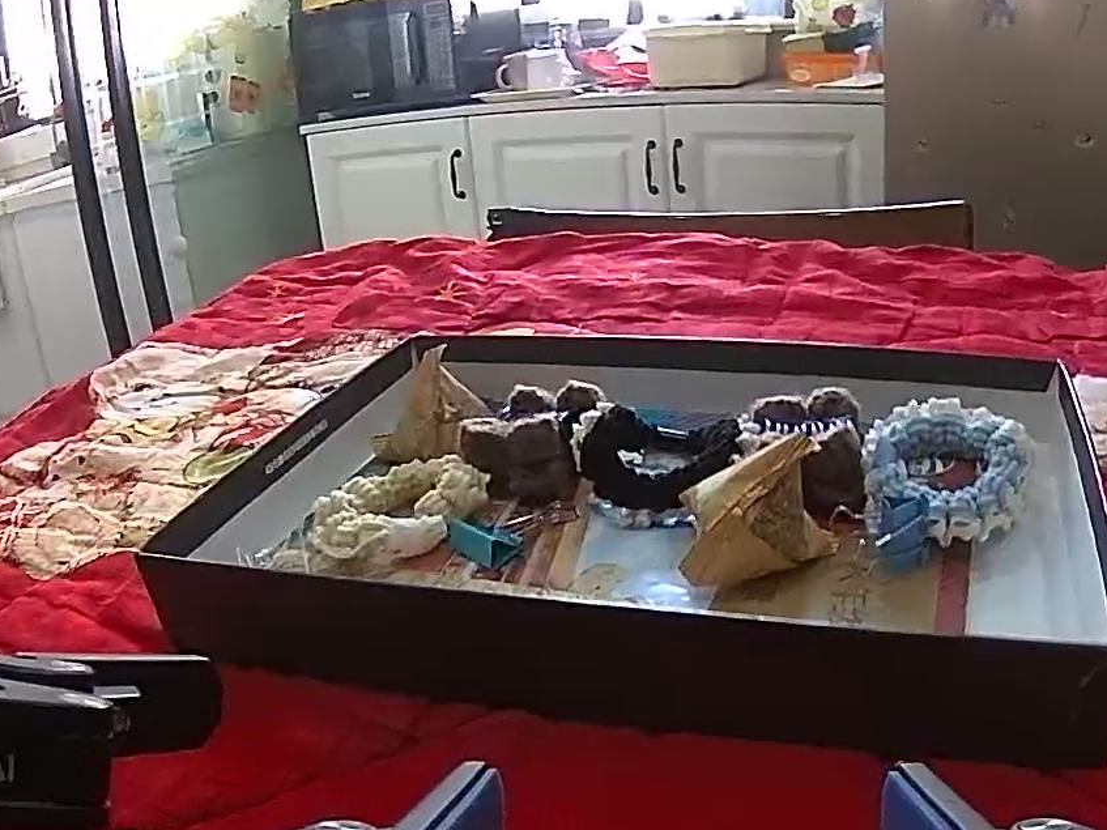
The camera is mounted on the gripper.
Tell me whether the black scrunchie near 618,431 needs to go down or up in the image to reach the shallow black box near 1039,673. Down
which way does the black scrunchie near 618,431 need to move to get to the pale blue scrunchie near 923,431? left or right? Right
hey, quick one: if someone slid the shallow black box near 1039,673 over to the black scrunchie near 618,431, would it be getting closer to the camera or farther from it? Farther
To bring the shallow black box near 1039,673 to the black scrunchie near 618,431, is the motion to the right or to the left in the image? Left
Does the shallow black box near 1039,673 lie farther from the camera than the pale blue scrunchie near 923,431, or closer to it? Closer
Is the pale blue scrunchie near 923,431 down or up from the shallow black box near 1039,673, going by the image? Up
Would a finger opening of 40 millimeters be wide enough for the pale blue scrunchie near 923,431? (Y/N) N
